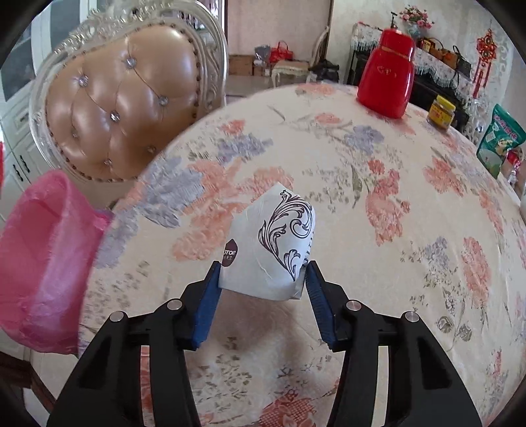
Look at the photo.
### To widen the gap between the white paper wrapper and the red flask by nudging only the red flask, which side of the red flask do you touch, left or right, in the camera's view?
Left

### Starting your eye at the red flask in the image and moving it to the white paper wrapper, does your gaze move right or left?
Left

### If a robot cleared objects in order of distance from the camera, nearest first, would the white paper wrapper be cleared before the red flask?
Yes

